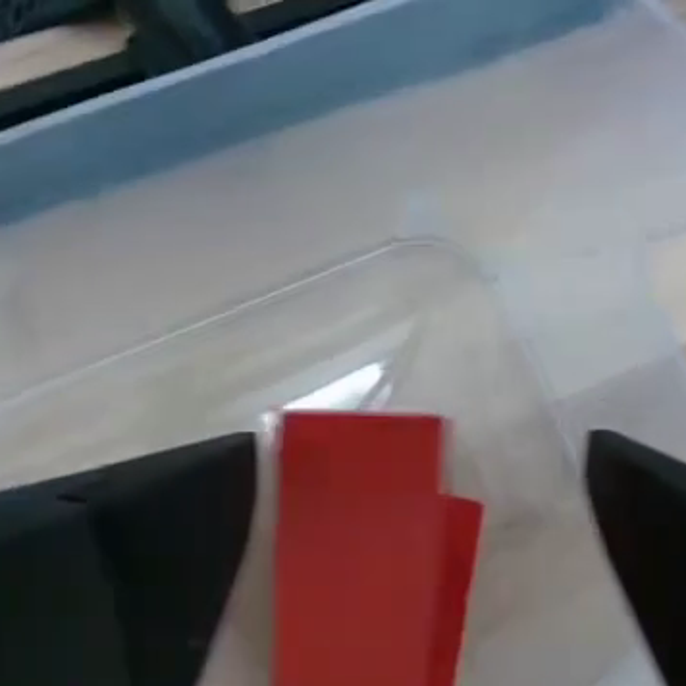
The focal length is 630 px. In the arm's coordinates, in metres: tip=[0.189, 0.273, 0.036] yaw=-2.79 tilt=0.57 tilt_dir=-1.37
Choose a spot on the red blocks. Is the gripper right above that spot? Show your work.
Red blocks: pixel (365, 530)
Going straight down, the gripper lands at: (405, 466)
Gap right in the picture: about -0.008 m
Gap up in the picture: about -0.013 m
Picture right, in the arm's axes = (cos(yaw), sin(yaw)) = (cos(-2.79), sin(-2.79)) = (-0.939, -0.344)
Picture up, in the arm's axes = (-sin(yaw), cos(yaw)) = (0.344, -0.939)
Move = gap right * picture right + gap up * picture up = -0.008 * (-0.939, -0.344) + (-0.013) * (0.344, -0.939) = (0.003, 0.015) m
New position = tip + move = (0.189, 0.273) + (0.003, 0.015) = (0.192, 0.288) m
Distance to move = sqrt(0.003^2 + 0.015^2) = 0.015 m
Lined up (within 0.02 m)? 0.015 < 0.02, so yes
